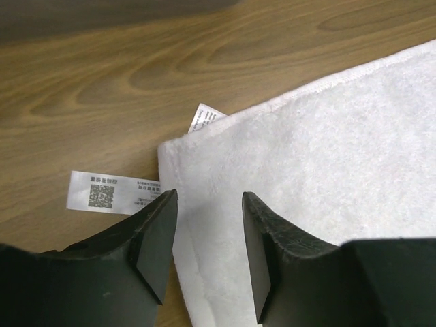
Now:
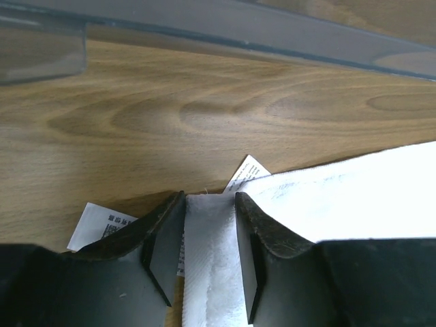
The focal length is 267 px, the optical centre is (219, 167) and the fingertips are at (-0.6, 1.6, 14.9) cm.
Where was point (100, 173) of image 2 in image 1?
[77, 142]
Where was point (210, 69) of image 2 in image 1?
[147, 40]
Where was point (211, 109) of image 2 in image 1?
[156, 71]
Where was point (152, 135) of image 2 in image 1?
[112, 104]
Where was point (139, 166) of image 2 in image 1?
[107, 131]
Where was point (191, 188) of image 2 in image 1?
[156, 141]
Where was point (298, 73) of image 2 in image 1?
[232, 20]
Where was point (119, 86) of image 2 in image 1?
[75, 72]
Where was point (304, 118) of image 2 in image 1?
[250, 59]
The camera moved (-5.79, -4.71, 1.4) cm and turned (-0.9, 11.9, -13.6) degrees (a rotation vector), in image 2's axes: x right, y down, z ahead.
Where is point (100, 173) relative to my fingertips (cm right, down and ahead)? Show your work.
Match in image 1: (77, 142)
Lens distortion: small
Corrected for the turn = (77, 142) rotated by (0.9, -11.9, 13.6) degrees = (8, 89)
Shift in x = 8 − 100 = -92 px
Pixels from centre = 8 − 219 = -211 px
Depth = (focal length × move right − pixels from centre × move ahead) ÷ shift = (267 × (-5.79) − (-211) × 1.4) ÷ (-92) = (-1545.93 − (-295.4)) ÷ (-92) = -1250.53 ÷ (-92) = 13.6 cm
Right of the camera = (x − centre x) × depth ÷ focal length = (100 − 219) × 13.6 ÷ 267 = -6.1 cm
Down from the camera = (y − centre y) × depth ÷ focal length = (173 − 167) × 13.6 ÷ 267 = 0.3 cm
From the fingertips = (right, down, depth) − fingertips = (-6.1, 0.3, 13.6) − (-0.6, 1.6, 14.9) = (-5.5, -1.3, -1.3) cm
Between the fingers? no
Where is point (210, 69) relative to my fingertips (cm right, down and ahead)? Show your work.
Match in image 1: (147, 40)
Lens distortion: small
Corrected for the turn = (147, 40) rotated by (0.9, -11.9, 13.6) degrees = (119, 4)
Shift in x = 119 − 210 = -91 px
Pixels from centre = 119 − 219 = -100 px
Depth = (focal length × move right − pixels from centre × move ahead) ÷ shift = (267 × (-5.79) − (-100) × 1.4) ÷ (-91) = (-1545.93 − (-140)) ÷ (-91) = -1405.93 ÷ (-91) = 15.4 cm
Right of the camera = (x − centre x) × depth ÷ focal length = (210 − 219) × 15.4 ÷ 267 = -0.5 cm
Down from the camera = (y − centre y) × depth ÷ focal length = (69 − 167) × 15.4 ÷ 267 = -5.7 cm
From the fingertips = (right, down, depth) − fingertips = (-0.5, -5.7, 15.4) − (-0.6, 1.6, 14.9) = (0.1, -7.3, 0.5) cm
Between the fingers? no
